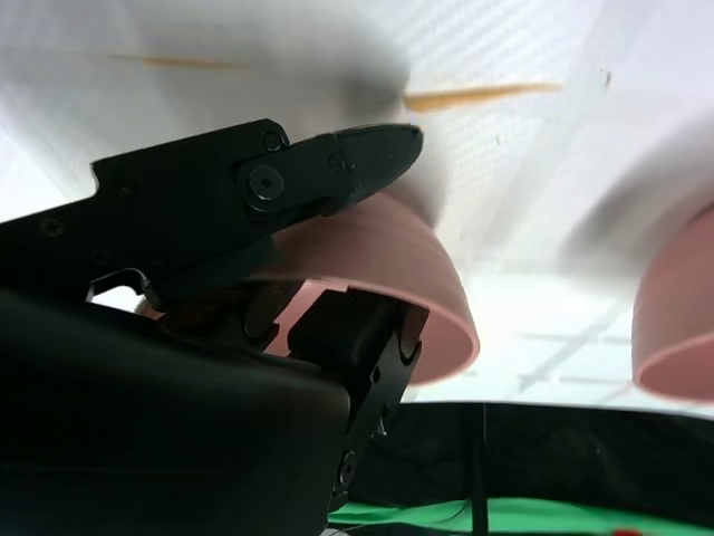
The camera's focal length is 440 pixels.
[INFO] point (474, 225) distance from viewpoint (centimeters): 17.7
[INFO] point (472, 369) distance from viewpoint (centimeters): 35.5
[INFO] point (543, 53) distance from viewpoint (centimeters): 10.9
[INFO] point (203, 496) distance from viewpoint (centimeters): 6.2
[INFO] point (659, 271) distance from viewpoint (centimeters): 16.4
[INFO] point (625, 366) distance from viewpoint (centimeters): 33.3
